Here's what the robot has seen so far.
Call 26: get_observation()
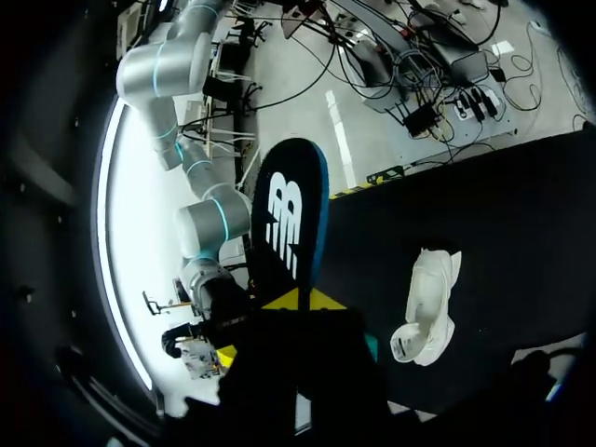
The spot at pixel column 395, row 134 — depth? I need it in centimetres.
Looking through the camera, the spot at pixel column 395, row 134 is about 102.0 centimetres away.
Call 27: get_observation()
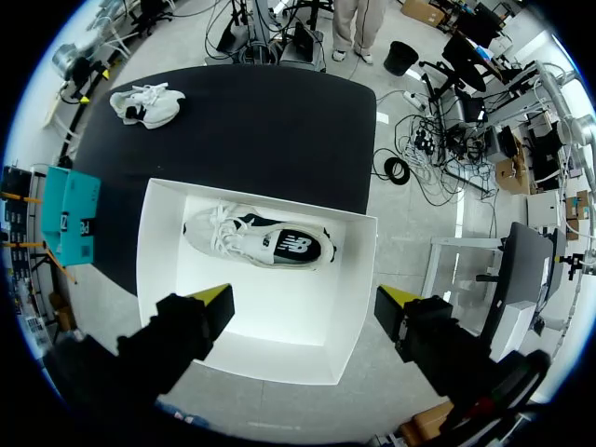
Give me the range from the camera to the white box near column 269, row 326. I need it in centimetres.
The white box near column 269, row 326 is at a depth of 38.2 centimetres.
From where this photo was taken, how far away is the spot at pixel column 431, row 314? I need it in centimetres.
The camera sees the spot at pixel column 431, row 314 at a depth of 6.1 centimetres.
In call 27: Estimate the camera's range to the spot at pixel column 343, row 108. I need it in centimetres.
The scene depth at the spot at pixel column 343, row 108 is 42.5 centimetres.
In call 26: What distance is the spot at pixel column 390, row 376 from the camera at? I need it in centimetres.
The spot at pixel column 390, row 376 appears at a camera distance of 40.2 centimetres.
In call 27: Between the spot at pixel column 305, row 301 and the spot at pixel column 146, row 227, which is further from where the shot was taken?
Comparing how far the spot at pixel column 146, row 227 and the spot at pixel column 305, row 301 are from the camera, the farther is the spot at pixel column 305, row 301.
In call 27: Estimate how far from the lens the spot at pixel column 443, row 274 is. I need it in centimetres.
The estimated depth of the spot at pixel column 443, row 274 from the camera is 117.9 centimetres.
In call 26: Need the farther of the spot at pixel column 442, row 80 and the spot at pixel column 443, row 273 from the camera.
Between the spot at pixel column 442, row 80 and the spot at pixel column 443, row 273, the object deeper in the scene is the spot at pixel column 442, row 80.
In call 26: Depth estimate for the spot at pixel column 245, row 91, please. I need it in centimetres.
The camera sees the spot at pixel column 245, row 91 at a depth of 281.1 centimetres.
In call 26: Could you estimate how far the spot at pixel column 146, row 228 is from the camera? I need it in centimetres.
The depth of the spot at pixel column 146, row 228 is 224.1 centimetres.
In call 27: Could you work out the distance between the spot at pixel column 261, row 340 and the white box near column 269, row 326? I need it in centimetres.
The actual distance between the spot at pixel column 261, row 340 and the white box near column 269, row 326 is close to 4.1 centimetres.
